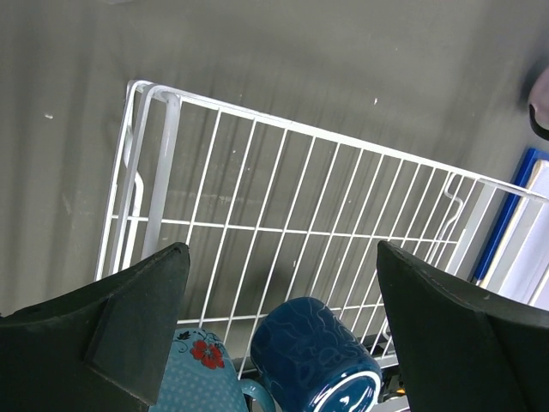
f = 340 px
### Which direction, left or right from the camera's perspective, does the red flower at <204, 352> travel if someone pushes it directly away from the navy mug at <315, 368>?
left

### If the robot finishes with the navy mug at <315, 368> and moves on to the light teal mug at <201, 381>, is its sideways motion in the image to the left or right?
left

